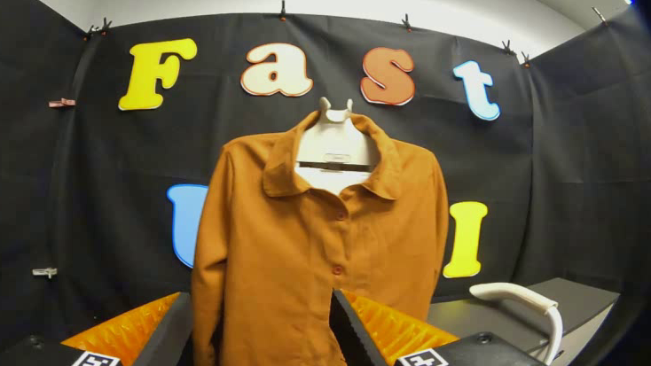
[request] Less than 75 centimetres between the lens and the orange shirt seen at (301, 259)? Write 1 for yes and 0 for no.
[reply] 1
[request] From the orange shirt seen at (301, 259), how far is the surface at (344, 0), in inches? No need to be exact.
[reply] 46 inches
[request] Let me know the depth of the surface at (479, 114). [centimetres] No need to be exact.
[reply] 99 centimetres
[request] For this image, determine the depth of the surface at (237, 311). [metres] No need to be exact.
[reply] 0.40 metres
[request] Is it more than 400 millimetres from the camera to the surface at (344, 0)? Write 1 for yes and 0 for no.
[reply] 1
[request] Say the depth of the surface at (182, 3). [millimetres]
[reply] 881 millimetres
